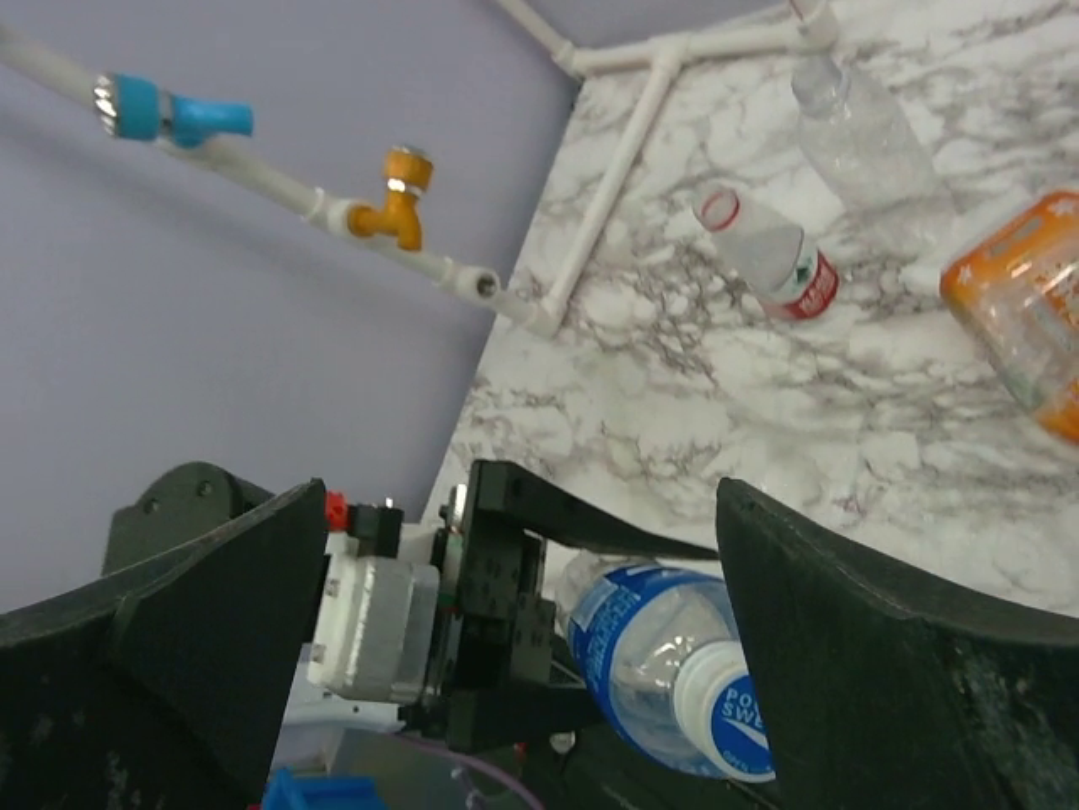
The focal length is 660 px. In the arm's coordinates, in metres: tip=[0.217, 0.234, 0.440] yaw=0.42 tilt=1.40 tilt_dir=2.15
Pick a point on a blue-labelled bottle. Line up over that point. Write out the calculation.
Blue-labelled bottle: at (649, 631)
Spot straight below the gripper: (976, 652)
Error right in the image ≈ -0.024 m
Error up in the image ≈ -0.019 m, ignoring height (the point only appears above the landing spot because of the viewpoint)
Image right, in the arm's axes = (cos(yaw), sin(yaw)) = (cos(0.42), sin(0.42)) = (0.913, 0.408)
Image up, in the arm's axes = (-sin(yaw), cos(yaw)) = (-0.408, 0.913)
Move = error right × image right + error up × image up = -0.024 × (0.913, 0.408) + (-0.019) × (-0.408, 0.913) = (-0.014, -0.027) m
Target = tip + move = (0.217, 0.234) + (-0.014, -0.027) = (0.203, 0.207) m
Length of the move = √((-0.014)² + (-0.027)²) = 0.030 m
Lined up to begin with (within 0.02 m)? 0.030 ≥ 0.02, so no
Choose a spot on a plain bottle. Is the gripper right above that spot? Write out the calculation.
Plain bottle: at (855, 135)
Spot straight below the gripper: (976, 652)
Error right in the image ≈ 0.049 m, ignoring height (the point only appears left of the landing spot because of the viewpoint)
Error up in the image ≈ 0.296 m
Image right, in the arm's axes = (cos(yaw), sin(yaw)) = (cos(0.42), sin(0.42)) = (0.913, 0.408)
Image up, in the arm's axes = (-sin(yaw), cos(yaw)) = (-0.408, 0.913)
Move = error right × image right + error up × image up = 0.049 × (0.913, 0.408) + 0.296 × (-0.408, 0.913) = (-0.076, 0.290) m
Target = tip + move = (0.217, 0.234) + (-0.076, 0.290) = (0.141, 0.524) m
Length of the move = √((-0.076)² + 0.290²) = 0.300 m
Lined up (within 0.02 m)? 0.300 ≥ 0.02, so no
